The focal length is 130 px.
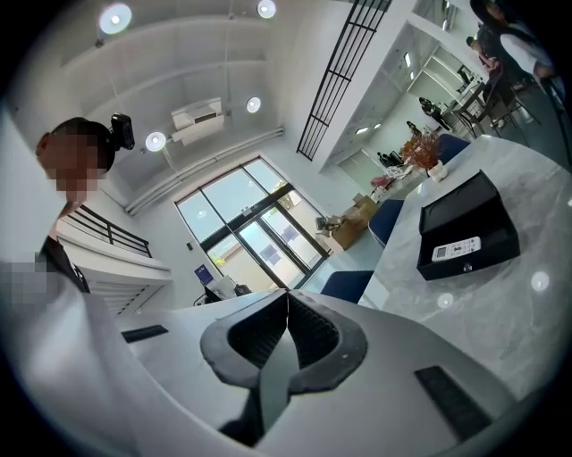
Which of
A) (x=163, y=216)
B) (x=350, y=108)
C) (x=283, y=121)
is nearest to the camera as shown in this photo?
(x=350, y=108)

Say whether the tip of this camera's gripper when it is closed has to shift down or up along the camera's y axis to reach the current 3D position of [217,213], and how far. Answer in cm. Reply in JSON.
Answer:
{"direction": "up", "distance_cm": 39.4}

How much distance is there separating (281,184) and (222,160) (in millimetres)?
2229

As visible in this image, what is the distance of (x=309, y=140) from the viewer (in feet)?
14.042

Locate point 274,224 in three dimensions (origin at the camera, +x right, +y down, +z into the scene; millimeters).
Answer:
(-367, -19, 4013)

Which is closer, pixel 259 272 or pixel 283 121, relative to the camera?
pixel 259 272

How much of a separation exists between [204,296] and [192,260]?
1.103 m

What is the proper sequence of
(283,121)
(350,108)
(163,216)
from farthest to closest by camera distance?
(283,121), (163,216), (350,108)

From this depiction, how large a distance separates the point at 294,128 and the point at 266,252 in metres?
4.384

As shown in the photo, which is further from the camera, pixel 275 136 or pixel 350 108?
pixel 275 136

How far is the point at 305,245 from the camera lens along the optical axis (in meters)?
3.965

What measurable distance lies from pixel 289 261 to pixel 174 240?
3.222 meters

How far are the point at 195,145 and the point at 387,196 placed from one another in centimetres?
639.8

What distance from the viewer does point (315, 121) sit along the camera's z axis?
11.820 feet

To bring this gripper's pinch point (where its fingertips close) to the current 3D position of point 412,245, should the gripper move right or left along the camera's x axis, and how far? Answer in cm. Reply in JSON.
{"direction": "right", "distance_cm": 45.6}

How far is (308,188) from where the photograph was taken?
437.5 cm

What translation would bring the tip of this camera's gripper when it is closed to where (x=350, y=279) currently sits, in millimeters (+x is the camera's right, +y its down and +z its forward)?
(290, 191, 439)

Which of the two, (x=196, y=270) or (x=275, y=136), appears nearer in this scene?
(x=196, y=270)

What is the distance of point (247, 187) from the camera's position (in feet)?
14.052

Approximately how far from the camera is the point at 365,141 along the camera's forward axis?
484.1cm

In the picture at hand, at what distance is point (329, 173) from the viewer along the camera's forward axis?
481.5 centimetres

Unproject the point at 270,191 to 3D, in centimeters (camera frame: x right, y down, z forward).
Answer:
(-55.5, -111.6, 437.9)

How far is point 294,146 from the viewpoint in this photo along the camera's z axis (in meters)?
4.935

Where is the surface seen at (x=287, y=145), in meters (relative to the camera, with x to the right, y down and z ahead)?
(0.008, -3.259, 5.029)

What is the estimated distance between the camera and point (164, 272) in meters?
2.609

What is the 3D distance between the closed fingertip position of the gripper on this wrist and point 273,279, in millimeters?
3681

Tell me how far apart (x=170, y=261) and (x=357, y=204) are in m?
5.376
